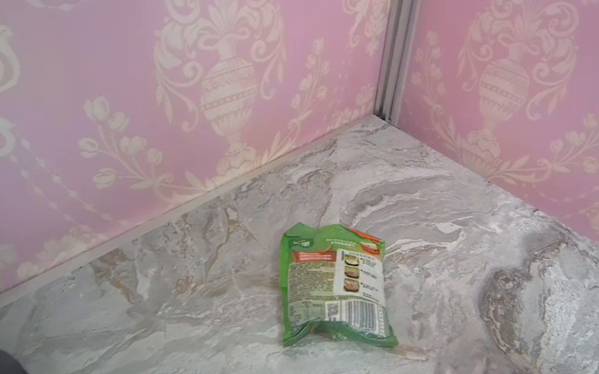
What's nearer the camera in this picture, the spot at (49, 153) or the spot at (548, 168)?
spot at (49, 153)

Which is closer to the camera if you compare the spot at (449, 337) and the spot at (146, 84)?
spot at (449, 337)

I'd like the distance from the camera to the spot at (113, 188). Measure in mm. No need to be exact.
484

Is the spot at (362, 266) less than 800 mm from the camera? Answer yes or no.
yes

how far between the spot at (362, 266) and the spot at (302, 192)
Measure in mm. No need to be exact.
160

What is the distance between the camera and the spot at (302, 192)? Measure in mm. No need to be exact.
551

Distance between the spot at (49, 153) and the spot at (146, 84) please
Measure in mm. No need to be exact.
107

